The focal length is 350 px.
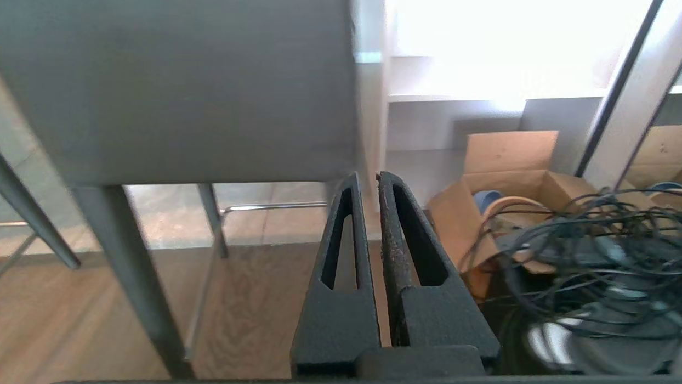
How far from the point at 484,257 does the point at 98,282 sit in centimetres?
98.9

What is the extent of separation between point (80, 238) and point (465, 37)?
1314 millimetres

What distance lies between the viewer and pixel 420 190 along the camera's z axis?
107.0 centimetres

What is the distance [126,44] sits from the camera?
330 millimetres

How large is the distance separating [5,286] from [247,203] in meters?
0.679

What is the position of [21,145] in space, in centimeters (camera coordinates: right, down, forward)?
(-133.1, -19.6, 148.1)

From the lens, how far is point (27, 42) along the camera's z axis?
0.333 m

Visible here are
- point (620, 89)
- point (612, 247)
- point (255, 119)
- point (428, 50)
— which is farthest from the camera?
point (428, 50)

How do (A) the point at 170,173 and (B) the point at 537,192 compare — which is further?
(B) the point at 537,192

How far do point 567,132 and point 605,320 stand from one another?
0.662 metres

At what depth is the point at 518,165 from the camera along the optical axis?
36.36 inches

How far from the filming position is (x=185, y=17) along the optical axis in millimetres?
315

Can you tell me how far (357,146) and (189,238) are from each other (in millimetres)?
869

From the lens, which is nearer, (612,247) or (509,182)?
(612,247)

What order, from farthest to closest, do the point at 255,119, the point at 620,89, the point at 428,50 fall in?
the point at 428,50 > the point at 620,89 > the point at 255,119

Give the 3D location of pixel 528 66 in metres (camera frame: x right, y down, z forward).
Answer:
(0.508, -0.338, 0.941)

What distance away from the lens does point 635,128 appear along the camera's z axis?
2.500 feet

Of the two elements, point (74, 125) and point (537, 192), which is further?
point (537, 192)

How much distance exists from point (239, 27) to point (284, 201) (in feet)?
3.033

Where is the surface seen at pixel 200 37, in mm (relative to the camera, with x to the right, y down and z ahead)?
(-128, -142, 324)

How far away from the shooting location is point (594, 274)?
1.681 ft

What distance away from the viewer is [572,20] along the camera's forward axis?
101.3 cm

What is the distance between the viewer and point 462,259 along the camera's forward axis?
29.20 inches
